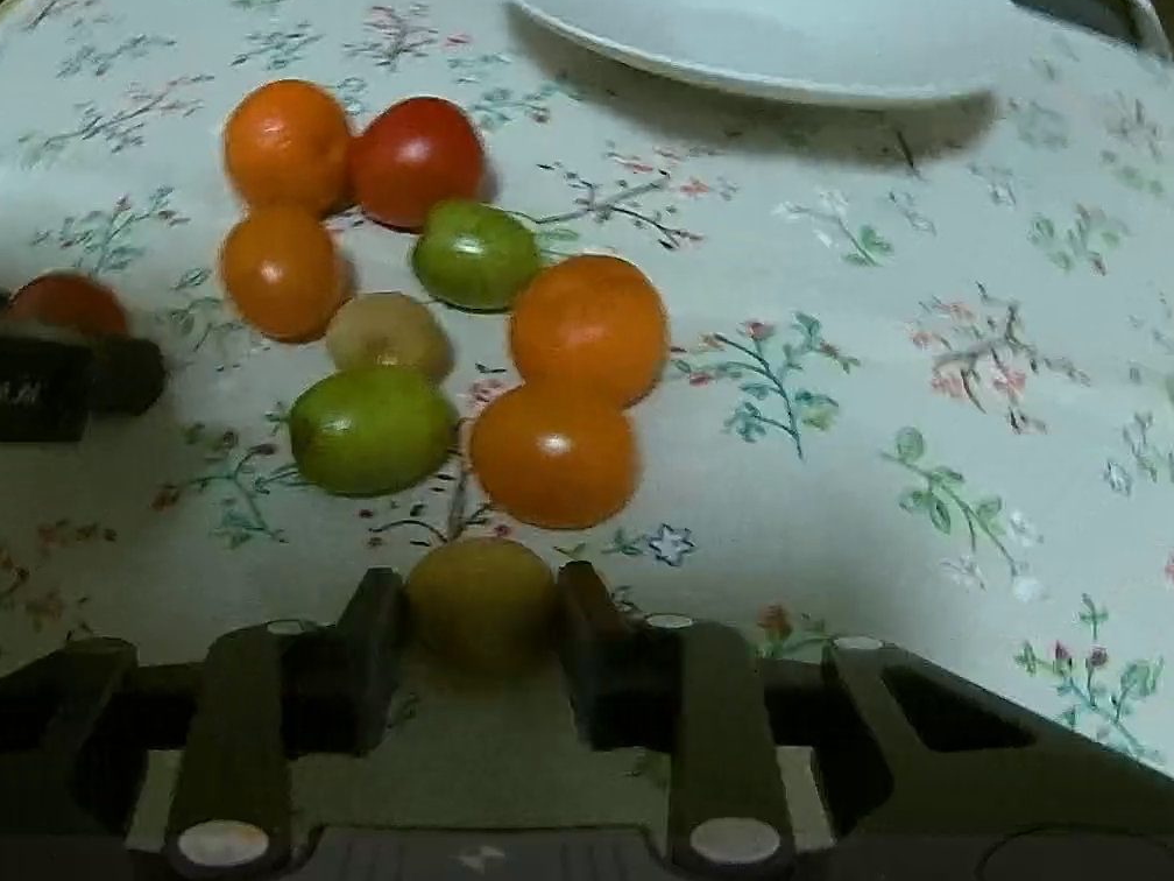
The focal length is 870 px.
**From the camera's point of view, which is nearer: the small orange fruit @ <591, 318> or the small tan-brown oval fruit @ <481, 597>?
(a) the small orange fruit
(b) the small tan-brown oval fruit**
b

**Report the depth value at the largest green fruit @ <365, 429>.
(a) 0.287 m
(b) 0.459 m
(c) 0.112 m
(d) 0.179 m**
d

**Hey, how wide's the largest green fruit @ <365, 429>?
(a) 0.077 m
(b) 0.016 m
(c) 0.036 m
(d) 0.168 m**
c

